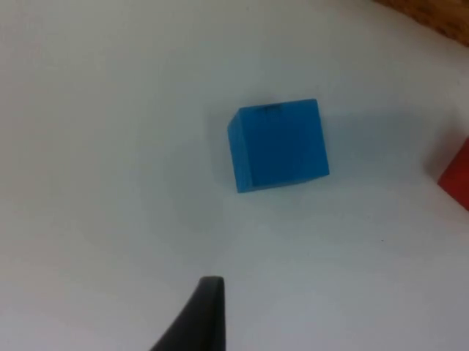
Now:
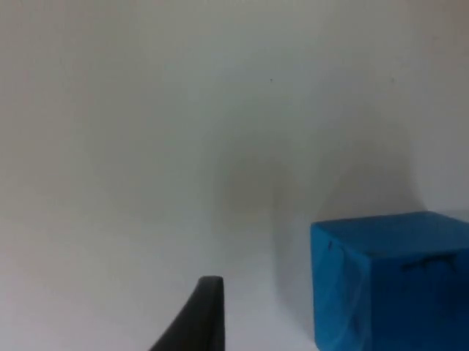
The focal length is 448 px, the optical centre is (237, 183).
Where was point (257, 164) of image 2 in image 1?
[193, 99]
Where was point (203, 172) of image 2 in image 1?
[164, 104]
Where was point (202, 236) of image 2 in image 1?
[167, 138]
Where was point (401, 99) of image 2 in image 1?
[267, 61]
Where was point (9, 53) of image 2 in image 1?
[62, 51]
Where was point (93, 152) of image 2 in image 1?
[106, 97]
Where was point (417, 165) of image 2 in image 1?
[282, 95]
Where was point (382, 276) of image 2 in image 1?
[247, 118]
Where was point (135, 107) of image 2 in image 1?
[126, 73]
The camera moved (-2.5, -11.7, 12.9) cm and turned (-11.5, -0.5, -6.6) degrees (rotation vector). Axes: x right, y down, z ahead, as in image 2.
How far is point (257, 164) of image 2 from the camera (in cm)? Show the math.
In image 1: (193, 99)
Lens distortion: small
Without the rotation = (193, 99) rotated by (11.5, 0.5, 6.6) degrees = (210, -3)
Disparity in y = -3 − 164 = -167 px
Pixels from centre = -3 − 183 = -186 px
Depth = (focal length × move down − pixels from centre × move ahead) / disparity = (448 × (-11.7) − (-186) × 12.9) / (-167) = (-5241.6 − (-2399.4)) / (-167) = -2842.2 / (-167) = 17.0 cm
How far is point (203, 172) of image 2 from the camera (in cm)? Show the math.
In image 1: (164, 104)
Lens distortion: small
Without the rotation = (164, 104) rotated by (11.5, 0.5, 6.6) degrees = (179, -1)
Disparity in y = -1 − 172 = -173 px
Pixels from centre = -1 − 183 = -184 px
Depth = (focal length × move down − pixels from centre × move ahead) / disparity = (448 × (-11.7) − (-184) × 12.9) / (-173) = (-5241.6 − (-2373.6)) / (-173) = -2868 / (-173) = 16.6 cm
